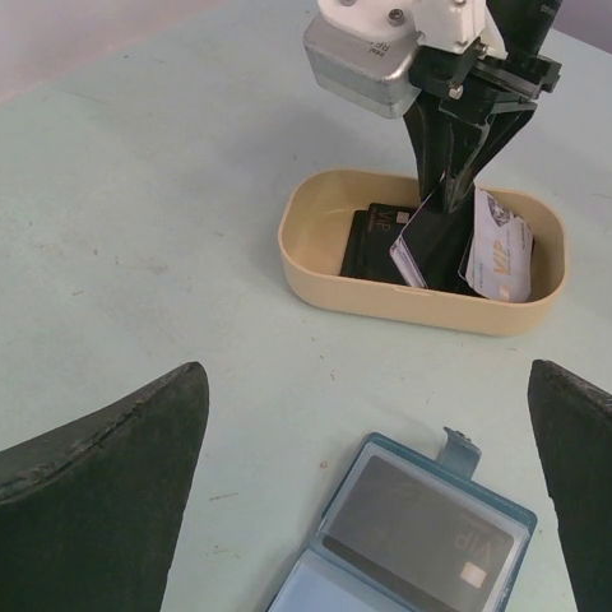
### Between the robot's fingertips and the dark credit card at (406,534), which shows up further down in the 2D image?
the dark credit card at (406,534)

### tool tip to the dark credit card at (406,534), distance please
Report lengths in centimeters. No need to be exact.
17 centimeters

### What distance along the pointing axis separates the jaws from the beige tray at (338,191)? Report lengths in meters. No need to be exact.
0.25 meters

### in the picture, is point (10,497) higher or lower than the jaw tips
lower

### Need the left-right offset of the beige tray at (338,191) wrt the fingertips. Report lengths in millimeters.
left by 24 millimeters

